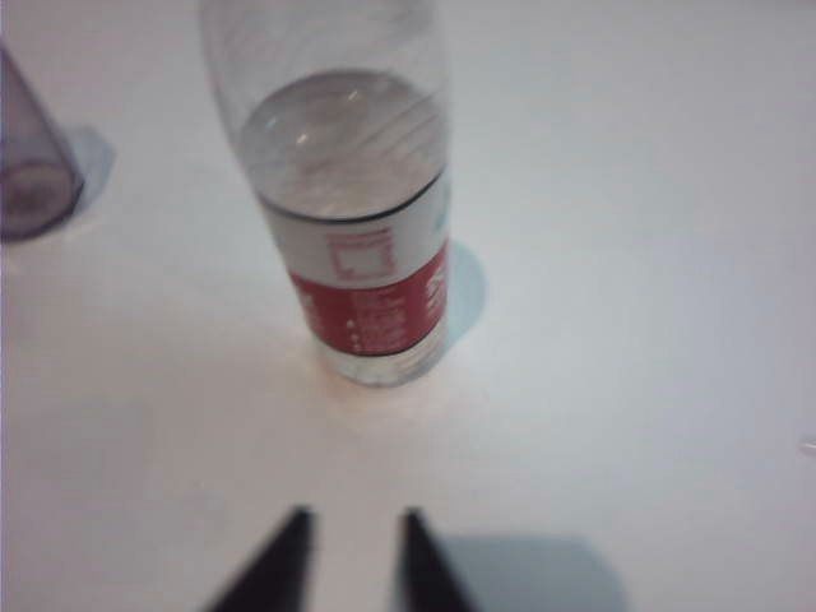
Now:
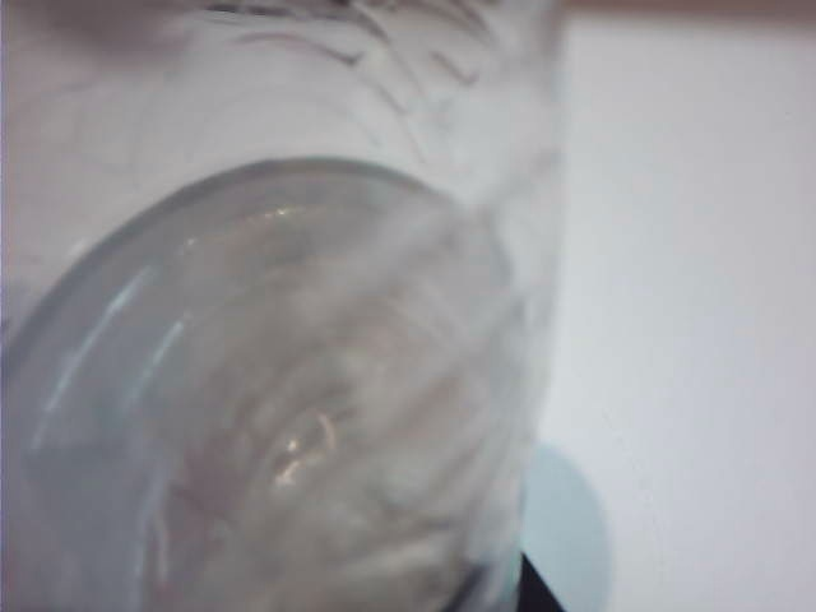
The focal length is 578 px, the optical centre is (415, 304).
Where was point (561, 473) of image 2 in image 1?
[462, 239]
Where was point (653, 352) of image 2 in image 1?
[521, 175]
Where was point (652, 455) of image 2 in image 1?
[512, 229]
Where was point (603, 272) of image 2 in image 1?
[498, 125]
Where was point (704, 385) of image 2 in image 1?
[546, 193]
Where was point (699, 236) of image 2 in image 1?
[560, 104]
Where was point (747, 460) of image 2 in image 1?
[562, 231]
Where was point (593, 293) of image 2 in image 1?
[490, 139]
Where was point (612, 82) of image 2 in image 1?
out of view
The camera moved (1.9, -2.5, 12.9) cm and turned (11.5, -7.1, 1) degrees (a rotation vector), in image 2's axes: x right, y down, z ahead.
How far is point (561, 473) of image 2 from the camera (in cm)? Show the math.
Same point in image 1: (462, 239)
Lens distortion: small
Without the rotation = (462, 239) rotated by (-11.5, 7.1, -1) degrees = (535, 354)
Disparity in y = 354 - 473 = -119 px
Pixels from centre = 354 - 304 = 50 px
Depth = (focal length * move down - pixels from centre * move ahead) / disparity = (578 * (-2.5) - 50 * 12.9) / (-119) = (-1445 - 645) / (-119) = -2090 / (-119) = 17.6 cm
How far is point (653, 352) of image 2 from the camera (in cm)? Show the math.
Same point in image 1: (521, 175)
Lens distortion: small
Without the rotation = (521, 175) rotated by (-11.5, 7.1, -1) degrees = (592, 289)
Disparity in y = 289 - 352 = -63 px
Pixels from centre = 289 - 304 = -15 px
Depth = (focal length * move down - pixels from centre * move ahead) / disparity = (578 * (-2.5) - (-15) * 12.9) / (-63) = (-1445 - (-193.5)) / (-63) = -1251.5 / (-63) = 19.9 cm
